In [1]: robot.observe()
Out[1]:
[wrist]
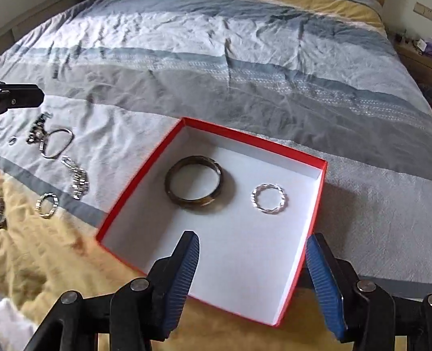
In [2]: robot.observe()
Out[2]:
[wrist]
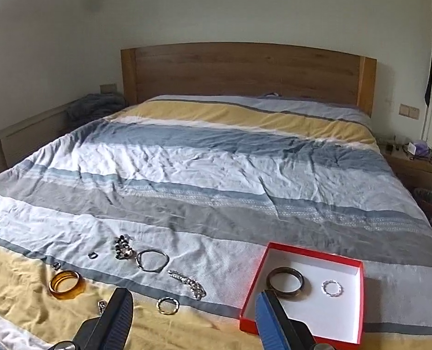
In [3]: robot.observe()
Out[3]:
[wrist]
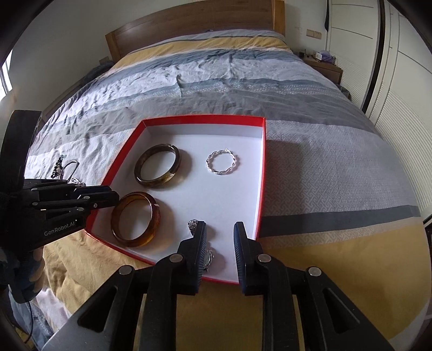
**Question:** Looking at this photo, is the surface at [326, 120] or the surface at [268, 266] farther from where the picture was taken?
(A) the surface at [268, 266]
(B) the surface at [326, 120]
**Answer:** (B)

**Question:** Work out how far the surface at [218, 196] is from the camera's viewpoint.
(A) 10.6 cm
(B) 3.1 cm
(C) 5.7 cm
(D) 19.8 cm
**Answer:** (D)

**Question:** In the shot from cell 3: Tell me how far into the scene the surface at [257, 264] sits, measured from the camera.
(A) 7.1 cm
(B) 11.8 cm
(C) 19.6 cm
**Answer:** (A)

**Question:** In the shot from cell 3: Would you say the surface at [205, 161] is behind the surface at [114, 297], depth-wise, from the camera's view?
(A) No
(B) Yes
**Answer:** (B)

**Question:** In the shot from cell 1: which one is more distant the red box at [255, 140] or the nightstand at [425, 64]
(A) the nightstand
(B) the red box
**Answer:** (A)

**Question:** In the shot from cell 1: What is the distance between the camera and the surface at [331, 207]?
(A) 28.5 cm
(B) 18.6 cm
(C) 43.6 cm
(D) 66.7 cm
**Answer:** (A)

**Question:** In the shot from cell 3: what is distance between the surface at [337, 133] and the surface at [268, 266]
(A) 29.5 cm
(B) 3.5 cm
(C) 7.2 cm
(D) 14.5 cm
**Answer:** (A)

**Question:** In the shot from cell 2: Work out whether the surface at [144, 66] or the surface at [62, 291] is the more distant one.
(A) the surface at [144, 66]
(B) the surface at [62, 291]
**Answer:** (A)

